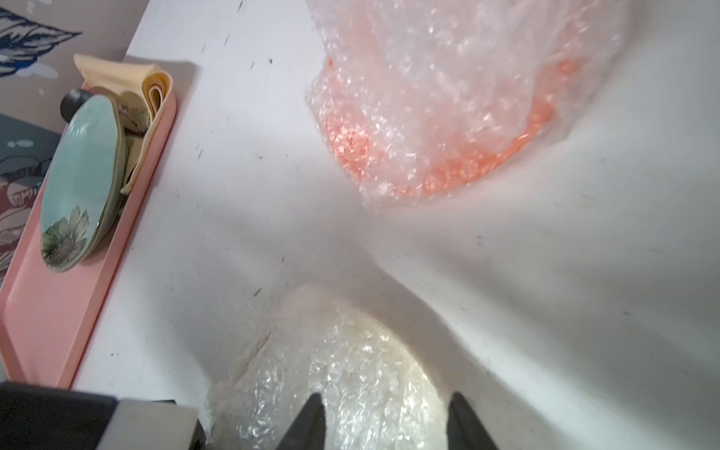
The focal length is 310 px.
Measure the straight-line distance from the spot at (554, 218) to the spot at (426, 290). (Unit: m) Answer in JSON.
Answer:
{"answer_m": 0.073}
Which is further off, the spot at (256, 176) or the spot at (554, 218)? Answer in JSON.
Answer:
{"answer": "spot at (256, 176)"}
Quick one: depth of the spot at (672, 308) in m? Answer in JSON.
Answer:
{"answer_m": 0.114}
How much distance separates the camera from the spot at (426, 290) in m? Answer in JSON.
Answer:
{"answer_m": 0.170}
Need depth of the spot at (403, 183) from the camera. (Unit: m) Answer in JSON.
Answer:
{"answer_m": 0.156}
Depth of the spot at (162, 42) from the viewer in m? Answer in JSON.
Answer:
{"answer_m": 0.429}
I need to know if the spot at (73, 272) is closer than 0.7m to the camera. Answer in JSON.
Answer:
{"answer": true}
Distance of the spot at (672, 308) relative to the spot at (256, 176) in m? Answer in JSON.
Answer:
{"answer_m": 0.271}
